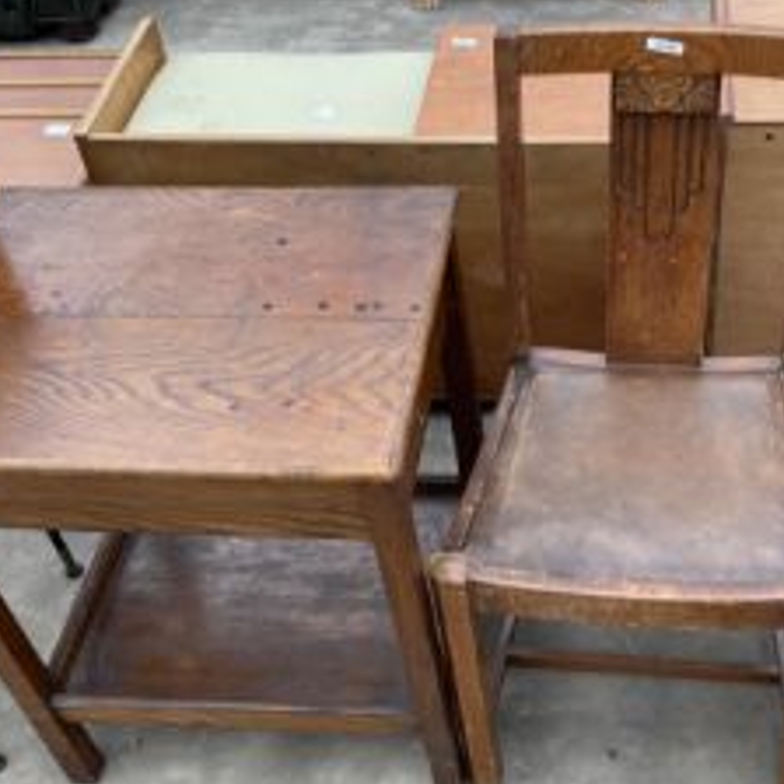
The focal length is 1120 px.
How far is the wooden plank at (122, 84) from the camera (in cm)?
216.6
